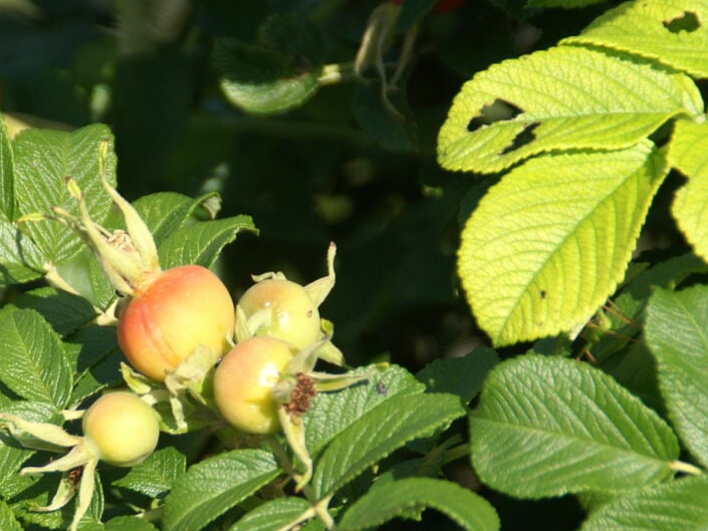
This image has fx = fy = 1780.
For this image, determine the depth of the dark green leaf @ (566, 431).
12.3 in
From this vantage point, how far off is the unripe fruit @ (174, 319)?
12.8 in
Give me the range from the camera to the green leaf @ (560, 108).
13.0 in
